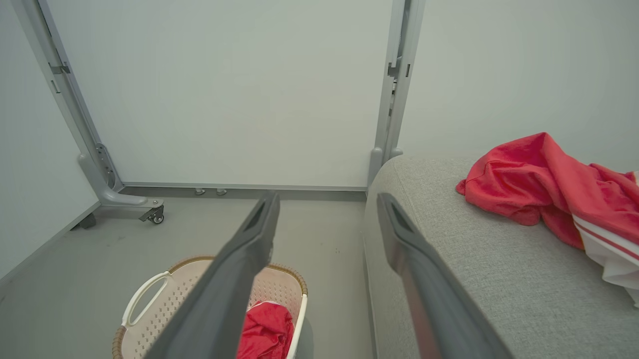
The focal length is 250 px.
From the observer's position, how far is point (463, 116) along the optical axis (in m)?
0.754

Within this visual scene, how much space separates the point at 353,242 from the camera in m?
0.757

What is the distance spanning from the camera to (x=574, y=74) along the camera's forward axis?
678mm

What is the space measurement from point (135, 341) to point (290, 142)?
61.4cm

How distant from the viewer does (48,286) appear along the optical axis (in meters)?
0.611

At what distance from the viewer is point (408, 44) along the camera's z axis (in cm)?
66.4

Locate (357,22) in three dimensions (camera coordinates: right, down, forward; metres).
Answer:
(0.104, -0.419, 0.643)

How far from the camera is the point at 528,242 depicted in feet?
0.919

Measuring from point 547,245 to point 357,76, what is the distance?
0.596 m

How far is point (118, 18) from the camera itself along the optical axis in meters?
0.638

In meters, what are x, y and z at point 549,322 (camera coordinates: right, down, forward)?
(0.206, 0.128, 0.208)

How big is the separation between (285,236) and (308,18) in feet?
2.061

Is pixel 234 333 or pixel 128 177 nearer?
pixel 234 333

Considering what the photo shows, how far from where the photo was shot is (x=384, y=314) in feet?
1.190

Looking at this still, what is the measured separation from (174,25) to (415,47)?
661mm

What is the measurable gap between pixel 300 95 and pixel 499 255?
0.632 metres

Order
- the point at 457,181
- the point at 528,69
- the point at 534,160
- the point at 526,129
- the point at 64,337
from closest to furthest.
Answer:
1. the point at 534,160
2. the point at 457,181
3. the point at 64,337
4. the point at 528,69
5. the point at 526,129

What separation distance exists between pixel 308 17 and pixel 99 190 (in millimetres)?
835

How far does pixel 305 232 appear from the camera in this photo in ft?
2.616

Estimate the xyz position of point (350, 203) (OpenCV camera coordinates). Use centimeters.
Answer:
(12.0, 9.3, 93.0)

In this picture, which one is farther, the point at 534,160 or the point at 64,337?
the point at 64,337

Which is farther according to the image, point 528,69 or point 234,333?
point 528,69

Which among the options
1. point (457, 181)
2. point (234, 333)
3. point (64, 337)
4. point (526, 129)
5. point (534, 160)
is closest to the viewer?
point (234, 333)
